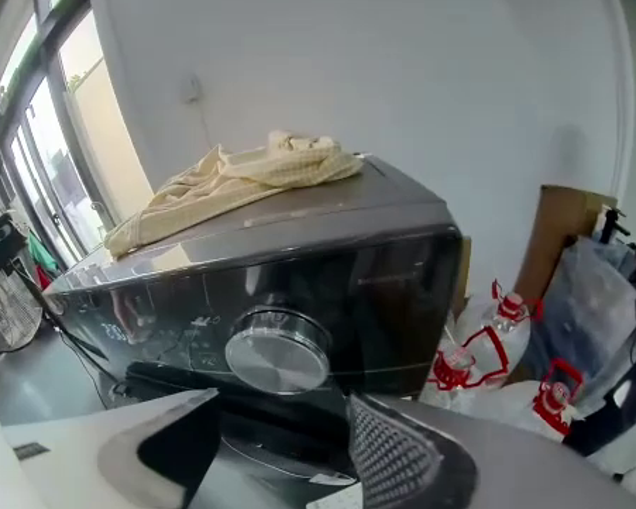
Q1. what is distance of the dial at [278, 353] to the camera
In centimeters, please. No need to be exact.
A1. 10 cm.

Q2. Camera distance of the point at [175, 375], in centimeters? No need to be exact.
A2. 15 cm.

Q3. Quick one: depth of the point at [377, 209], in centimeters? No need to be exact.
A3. 12 cm.

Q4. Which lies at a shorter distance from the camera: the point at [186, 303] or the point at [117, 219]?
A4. The point at [186, 303].

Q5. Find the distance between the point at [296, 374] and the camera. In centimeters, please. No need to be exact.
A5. 11 cm.

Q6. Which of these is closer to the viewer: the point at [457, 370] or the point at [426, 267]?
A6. The point at [426, 267].

